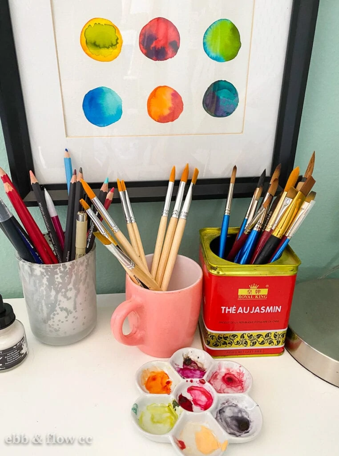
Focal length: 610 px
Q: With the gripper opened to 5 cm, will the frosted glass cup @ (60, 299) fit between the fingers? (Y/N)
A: N
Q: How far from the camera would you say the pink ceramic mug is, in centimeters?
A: 62.9 cm
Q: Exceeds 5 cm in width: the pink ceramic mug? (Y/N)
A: Y
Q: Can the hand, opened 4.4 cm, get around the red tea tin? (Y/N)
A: N
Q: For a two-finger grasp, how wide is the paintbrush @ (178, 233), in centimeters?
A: 0.8 cm
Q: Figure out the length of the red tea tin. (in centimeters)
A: 13.8 cm
